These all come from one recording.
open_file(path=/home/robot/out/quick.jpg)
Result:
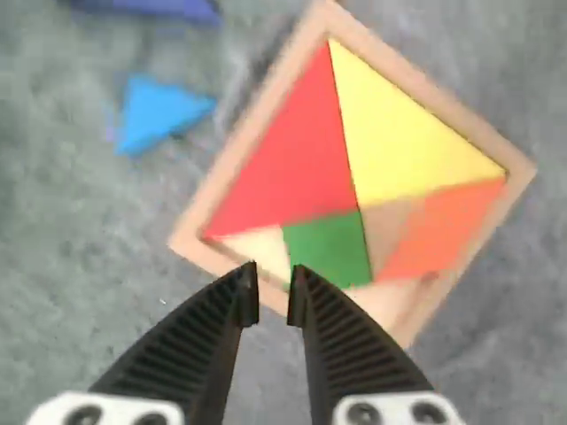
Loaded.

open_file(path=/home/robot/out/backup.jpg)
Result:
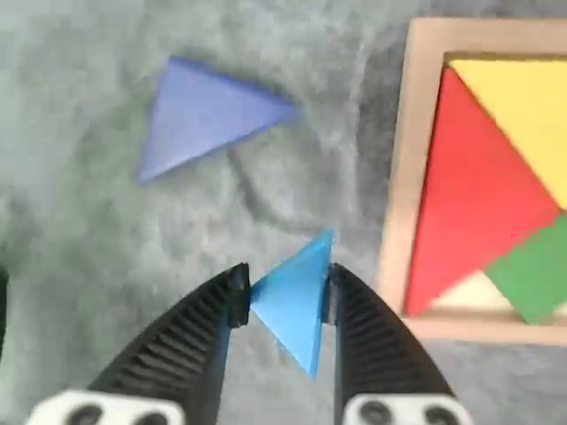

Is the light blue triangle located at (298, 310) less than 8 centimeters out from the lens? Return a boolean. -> False
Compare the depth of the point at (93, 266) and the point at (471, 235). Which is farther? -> The point at (93, 266) is the more distant one.
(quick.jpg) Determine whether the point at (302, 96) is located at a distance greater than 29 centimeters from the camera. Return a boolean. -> False
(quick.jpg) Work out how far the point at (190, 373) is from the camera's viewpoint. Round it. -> Approximately 8 centimeters.
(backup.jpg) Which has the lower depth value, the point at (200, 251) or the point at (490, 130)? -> The point at (490, 130) is closer.
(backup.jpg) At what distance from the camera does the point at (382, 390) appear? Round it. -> Estimated at 8 centimeters.
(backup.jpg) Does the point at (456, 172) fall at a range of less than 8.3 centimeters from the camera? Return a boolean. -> False
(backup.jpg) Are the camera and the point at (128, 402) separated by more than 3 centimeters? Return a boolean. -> True
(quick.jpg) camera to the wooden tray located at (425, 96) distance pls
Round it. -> Approximately 17 centimeters.
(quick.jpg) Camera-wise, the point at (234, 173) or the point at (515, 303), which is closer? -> That's the point at (234, 173).
